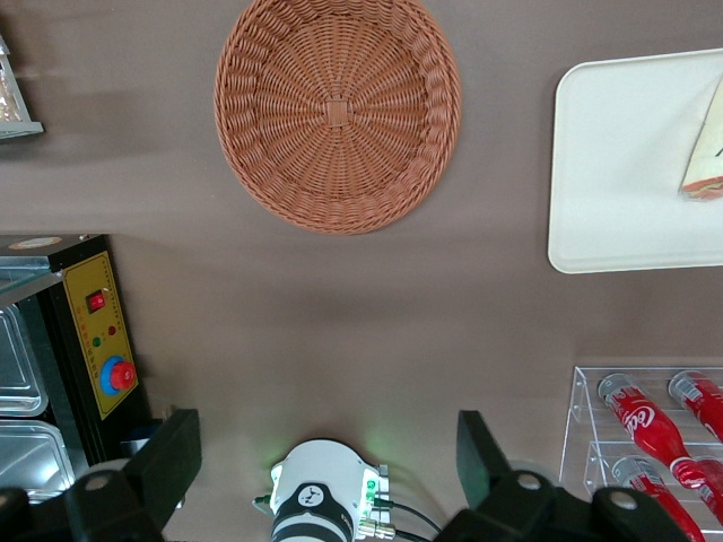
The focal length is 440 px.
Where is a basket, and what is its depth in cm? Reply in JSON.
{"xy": [338, 112], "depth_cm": 55.1}
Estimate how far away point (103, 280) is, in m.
0.631
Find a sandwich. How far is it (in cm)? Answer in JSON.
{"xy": [705, 159], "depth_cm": 52.3}
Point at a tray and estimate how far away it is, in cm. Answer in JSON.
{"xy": [621, 171], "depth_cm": 55.7}
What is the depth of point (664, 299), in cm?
61.0
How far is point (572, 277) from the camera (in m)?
0.610
